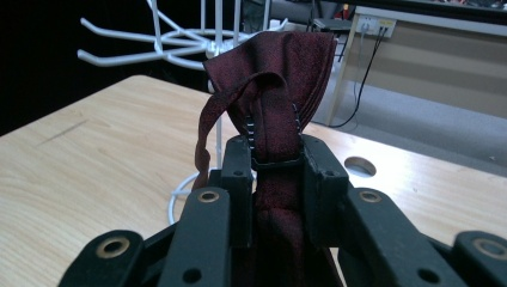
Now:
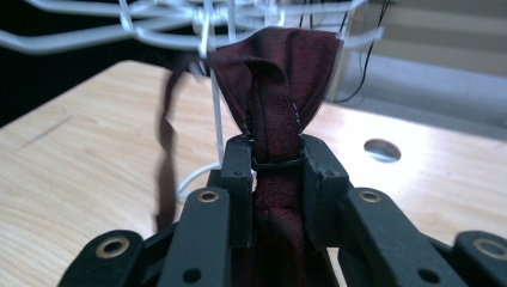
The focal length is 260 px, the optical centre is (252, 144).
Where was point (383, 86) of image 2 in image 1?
[376, 115]
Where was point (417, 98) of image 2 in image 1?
[408, 128]
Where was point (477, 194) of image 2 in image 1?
[435, 207]
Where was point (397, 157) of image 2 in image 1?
[373, 173]
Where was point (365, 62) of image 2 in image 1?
[359, 91]
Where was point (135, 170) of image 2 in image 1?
[142, 169]
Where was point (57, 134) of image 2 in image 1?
[74, 134]
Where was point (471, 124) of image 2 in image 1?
[458, 156]
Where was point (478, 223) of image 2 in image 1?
[433, 230]
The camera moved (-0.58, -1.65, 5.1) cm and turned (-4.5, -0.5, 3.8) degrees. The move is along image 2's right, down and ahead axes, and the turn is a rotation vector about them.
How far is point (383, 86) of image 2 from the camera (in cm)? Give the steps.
In image 1: (376, 115)
Lens distortion: small
Corrected for the turn = (376, 115) rotated by (4.5, 0.5, -3.8) degrees = (378, 86)
Disparity in x = 378 - 383 = -5 px, too small to triangulate
Depth by eye ~ 153.9 cm
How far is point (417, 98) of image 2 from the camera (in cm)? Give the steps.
In image 1: (408, 128)
Lens distortion: small
Corrected for the turn = (408, 128) rotated by (4.5, 0.5, -3.8) degrees = (411, 97)
Disparity in x = 411 - 417 = -6 px, too small to triangulate
Depth by eye ~ 148.0 cm
